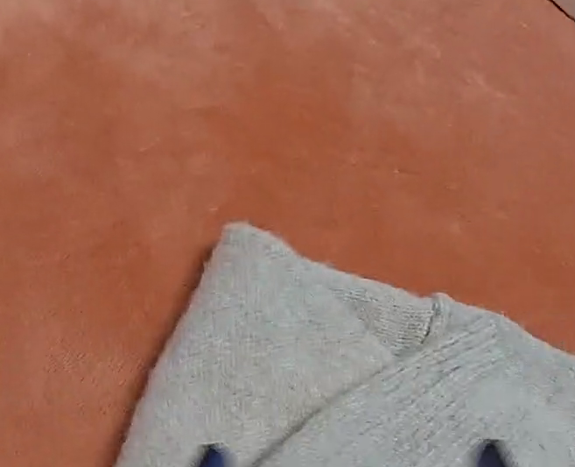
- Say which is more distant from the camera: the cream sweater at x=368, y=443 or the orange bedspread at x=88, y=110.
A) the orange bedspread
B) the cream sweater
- A
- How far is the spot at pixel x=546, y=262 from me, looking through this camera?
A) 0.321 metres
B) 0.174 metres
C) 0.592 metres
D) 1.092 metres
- A
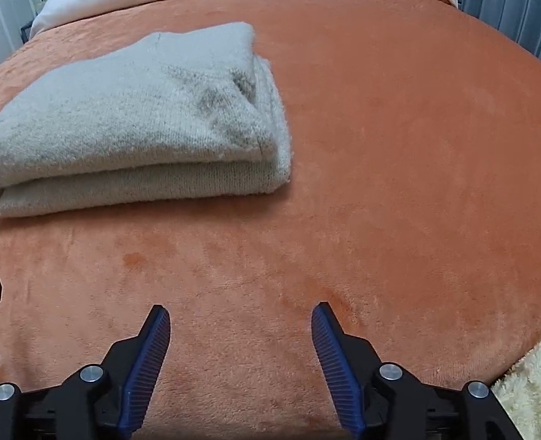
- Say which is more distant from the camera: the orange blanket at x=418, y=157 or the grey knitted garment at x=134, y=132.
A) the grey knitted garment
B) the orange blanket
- B
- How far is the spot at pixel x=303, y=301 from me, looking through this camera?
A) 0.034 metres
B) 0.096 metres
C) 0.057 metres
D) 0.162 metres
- D
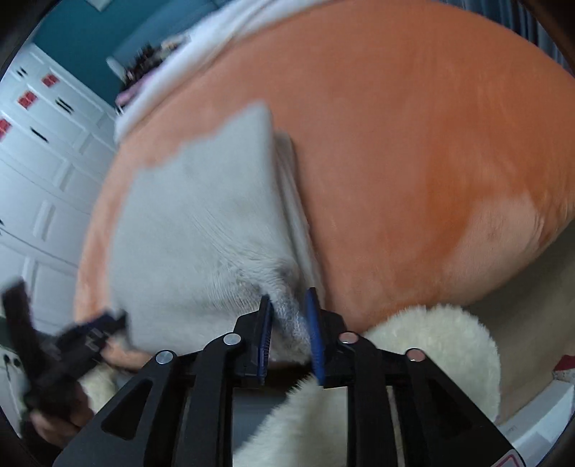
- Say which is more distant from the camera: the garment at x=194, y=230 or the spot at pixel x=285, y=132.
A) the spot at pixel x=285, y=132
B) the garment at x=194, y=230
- A
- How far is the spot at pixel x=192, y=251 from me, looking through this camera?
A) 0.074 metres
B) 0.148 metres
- B
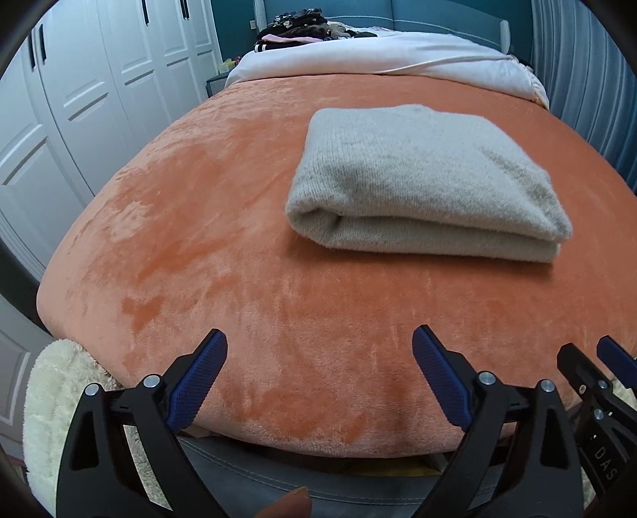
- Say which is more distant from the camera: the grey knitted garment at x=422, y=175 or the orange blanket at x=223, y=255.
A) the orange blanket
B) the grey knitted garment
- A
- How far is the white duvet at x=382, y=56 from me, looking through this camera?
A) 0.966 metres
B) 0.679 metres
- B
